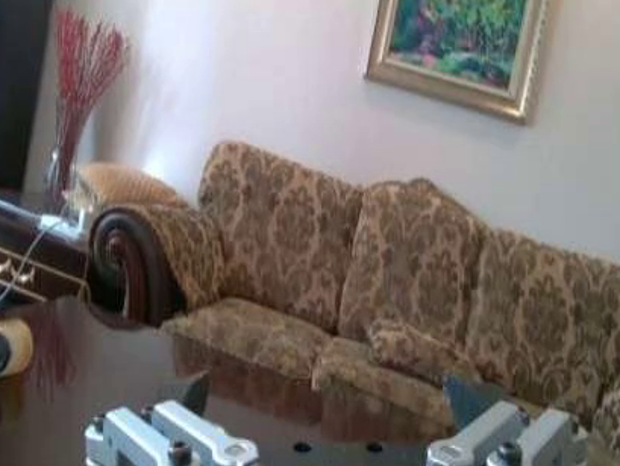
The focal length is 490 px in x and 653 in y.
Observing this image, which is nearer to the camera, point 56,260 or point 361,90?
point 56,260

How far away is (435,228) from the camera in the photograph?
217.3cm

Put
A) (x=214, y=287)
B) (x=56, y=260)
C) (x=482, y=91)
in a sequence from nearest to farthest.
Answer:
(x=56, y=260) → (x=214, y=287) → (x=482, y=91)

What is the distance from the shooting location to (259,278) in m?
2.193

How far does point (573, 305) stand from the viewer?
6.729 feet

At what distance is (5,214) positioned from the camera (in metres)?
1.922

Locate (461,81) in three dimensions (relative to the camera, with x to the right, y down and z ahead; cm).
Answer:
(74.9, -56.3, 242.9)

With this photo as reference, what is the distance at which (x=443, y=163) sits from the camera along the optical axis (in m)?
2.457

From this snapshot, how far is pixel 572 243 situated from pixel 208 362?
1.934 metres

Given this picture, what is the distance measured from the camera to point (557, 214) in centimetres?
238.5

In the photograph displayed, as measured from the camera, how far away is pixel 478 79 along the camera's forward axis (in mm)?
2419

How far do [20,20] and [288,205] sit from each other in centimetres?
163.3

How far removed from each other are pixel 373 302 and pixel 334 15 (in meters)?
1.140

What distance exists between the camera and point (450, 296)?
212.8 centimetres

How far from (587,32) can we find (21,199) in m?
2.709

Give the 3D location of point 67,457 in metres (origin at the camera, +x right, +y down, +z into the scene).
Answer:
(-0.328, 0.227, 0.660)

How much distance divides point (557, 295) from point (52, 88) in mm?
2703

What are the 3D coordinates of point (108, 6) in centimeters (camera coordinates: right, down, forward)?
(-112.0, -94.3, 269.7)

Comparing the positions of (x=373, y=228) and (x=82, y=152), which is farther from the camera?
(x=82, y=152)

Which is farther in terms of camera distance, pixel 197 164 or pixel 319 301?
pixel 197 164

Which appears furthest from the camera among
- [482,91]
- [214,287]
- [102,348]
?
[482,91]

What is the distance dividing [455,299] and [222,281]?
1017 millimetres

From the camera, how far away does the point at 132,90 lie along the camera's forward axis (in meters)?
2.678
